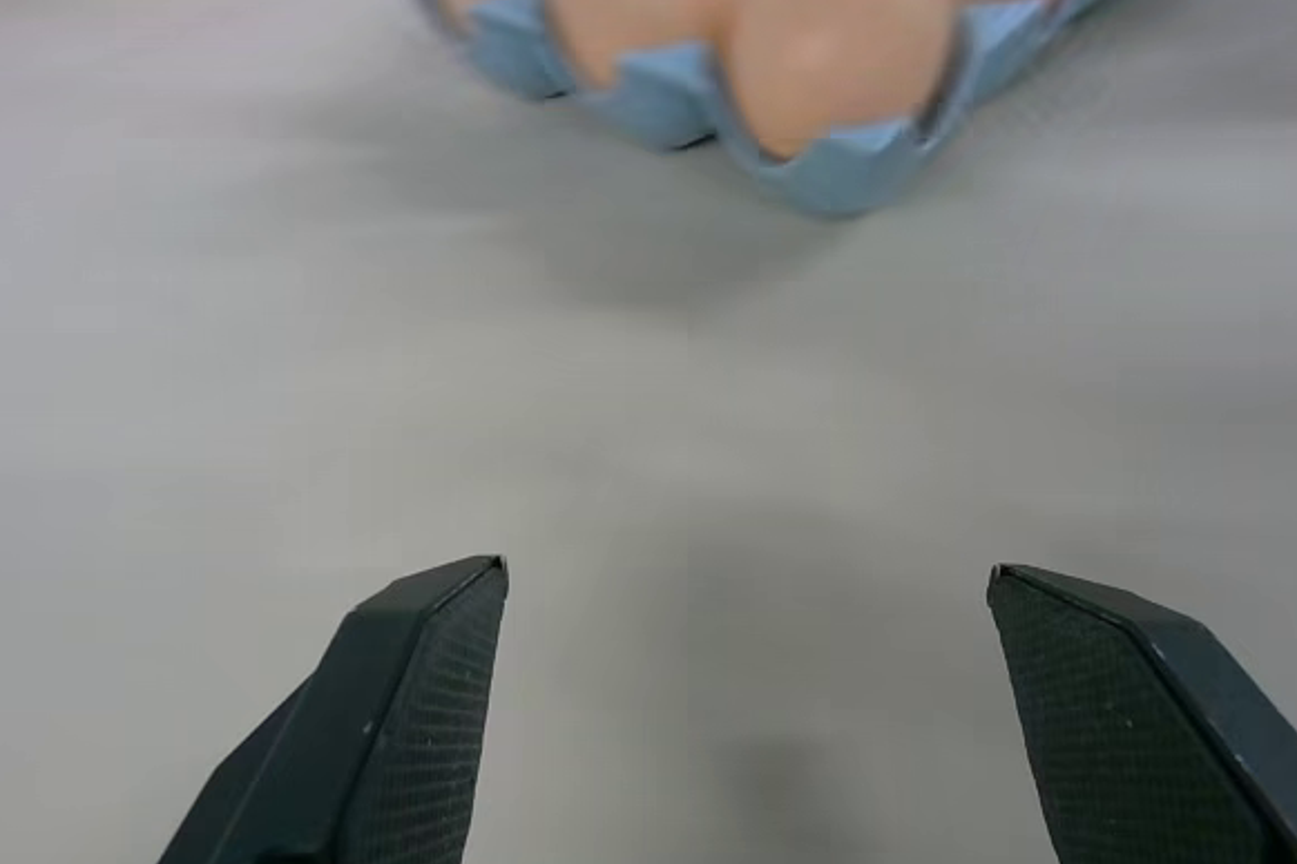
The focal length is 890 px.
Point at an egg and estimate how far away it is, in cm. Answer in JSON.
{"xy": [813, 63], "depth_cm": 16.9}
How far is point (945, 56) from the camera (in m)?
0.177
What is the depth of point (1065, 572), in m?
0.105
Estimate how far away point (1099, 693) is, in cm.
7.7
